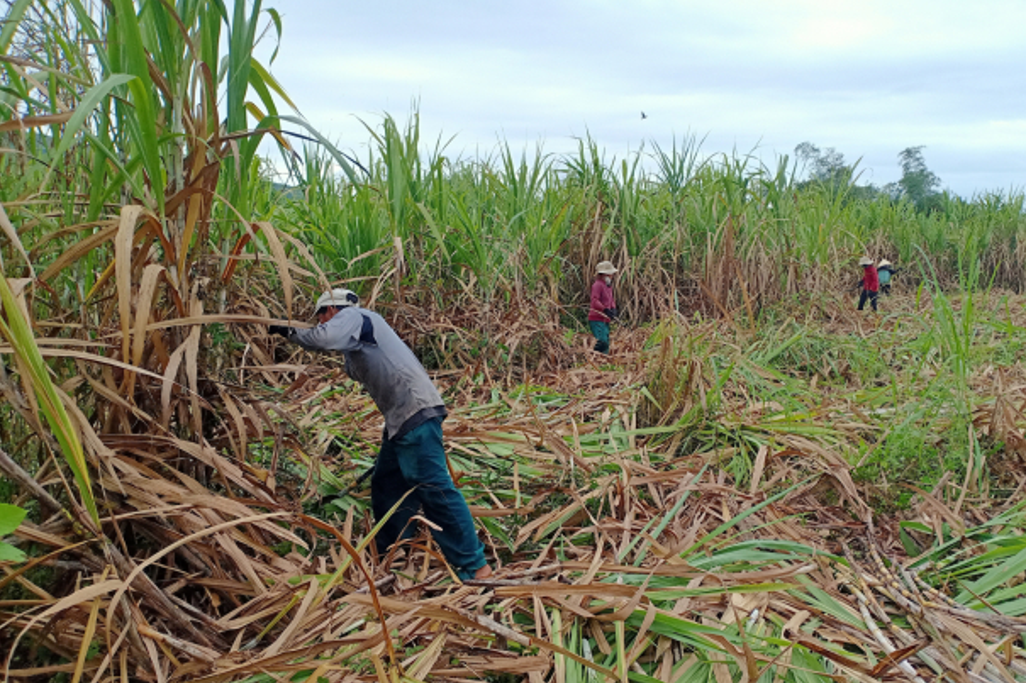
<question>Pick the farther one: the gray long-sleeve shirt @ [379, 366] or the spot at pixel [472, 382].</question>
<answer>spot at pixel [472, 382]</answer>
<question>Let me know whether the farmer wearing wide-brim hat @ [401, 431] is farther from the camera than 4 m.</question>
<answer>No.</answer>
